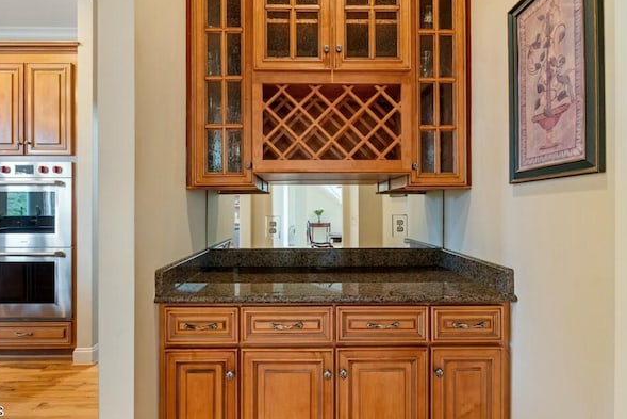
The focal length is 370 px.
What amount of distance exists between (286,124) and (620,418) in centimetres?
171

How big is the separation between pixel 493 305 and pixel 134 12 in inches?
74.4

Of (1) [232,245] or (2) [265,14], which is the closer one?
(2) [265,14]

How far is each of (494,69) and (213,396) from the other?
1949 mm

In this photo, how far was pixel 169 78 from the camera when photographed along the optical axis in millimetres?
1712

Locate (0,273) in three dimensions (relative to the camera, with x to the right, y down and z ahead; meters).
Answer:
(-2.59, 0.53, 3.04)

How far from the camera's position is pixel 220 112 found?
6.37 ft

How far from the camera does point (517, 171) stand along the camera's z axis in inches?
60.7

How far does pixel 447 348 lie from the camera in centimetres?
166

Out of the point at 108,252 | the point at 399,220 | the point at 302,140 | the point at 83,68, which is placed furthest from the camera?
the point at 83,68

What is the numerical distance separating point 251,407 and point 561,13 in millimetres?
1915

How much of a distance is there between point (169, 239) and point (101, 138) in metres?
0.55

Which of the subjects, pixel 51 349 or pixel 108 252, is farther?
pixel 51 349

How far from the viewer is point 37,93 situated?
305cm

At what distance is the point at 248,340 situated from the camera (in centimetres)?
164

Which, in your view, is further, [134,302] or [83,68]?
[83,68]

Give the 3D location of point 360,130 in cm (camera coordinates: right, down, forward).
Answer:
(26, -43, 204)

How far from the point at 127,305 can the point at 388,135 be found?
1.48m

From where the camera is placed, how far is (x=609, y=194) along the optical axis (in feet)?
3.53

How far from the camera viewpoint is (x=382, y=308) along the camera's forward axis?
65.7 inches

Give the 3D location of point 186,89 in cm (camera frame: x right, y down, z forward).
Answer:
(-66, -62, 190)

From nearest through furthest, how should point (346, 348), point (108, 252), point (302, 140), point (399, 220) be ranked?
point (108, 252)
point (346, 348)
point (302, 140)
point (399, 220)

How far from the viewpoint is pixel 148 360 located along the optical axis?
4.95 feet
